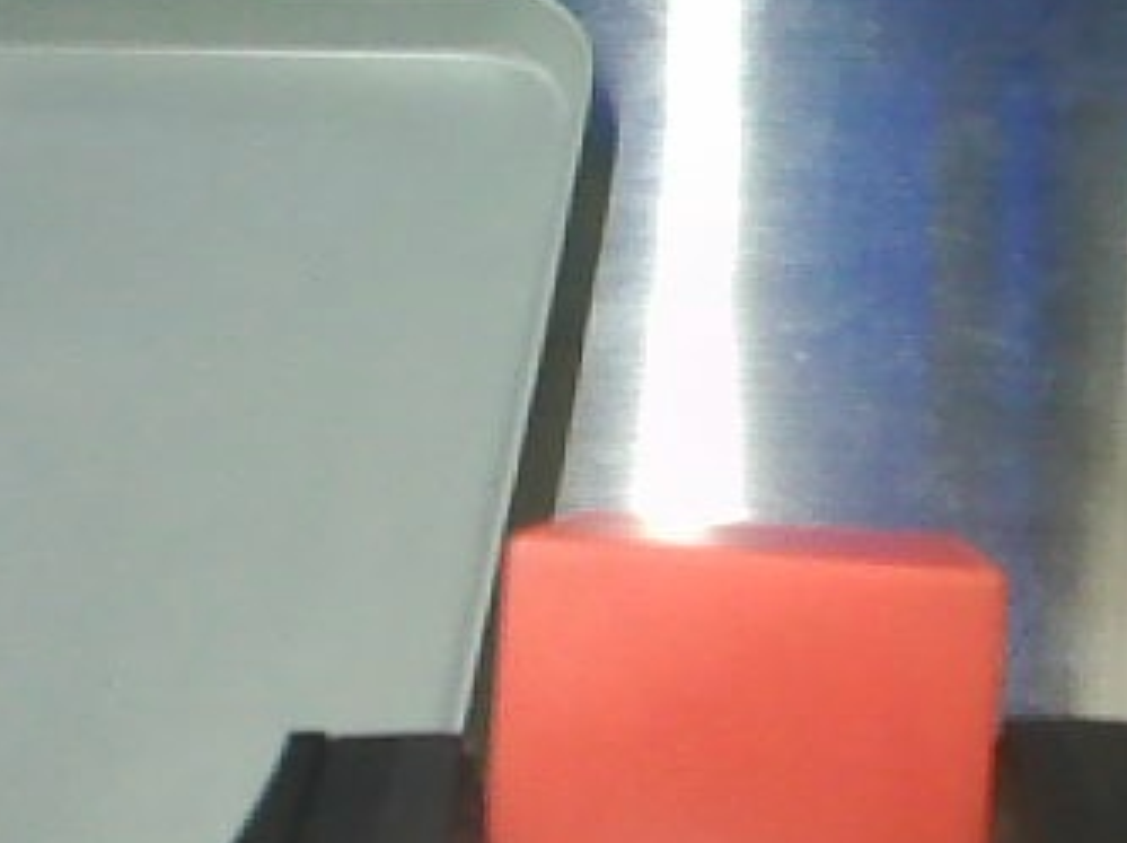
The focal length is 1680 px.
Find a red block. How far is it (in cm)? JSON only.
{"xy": [742, 739], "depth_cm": 10.2}
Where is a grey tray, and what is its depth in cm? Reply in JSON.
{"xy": [96, 316], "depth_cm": 36.6}
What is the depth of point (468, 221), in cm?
37.4
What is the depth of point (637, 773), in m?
0.102
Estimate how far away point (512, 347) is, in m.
0.352
